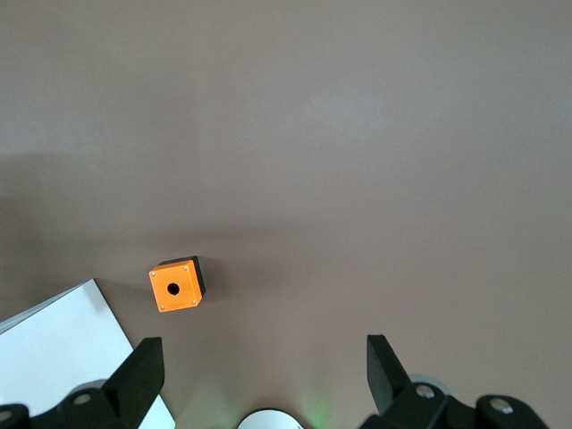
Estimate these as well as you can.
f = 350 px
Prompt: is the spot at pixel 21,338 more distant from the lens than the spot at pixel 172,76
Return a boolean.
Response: False

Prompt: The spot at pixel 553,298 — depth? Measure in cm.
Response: 66.6 centimetres

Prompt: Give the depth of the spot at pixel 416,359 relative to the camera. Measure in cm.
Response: 69.2 centimetres

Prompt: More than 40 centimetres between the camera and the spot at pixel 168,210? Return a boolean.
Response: True

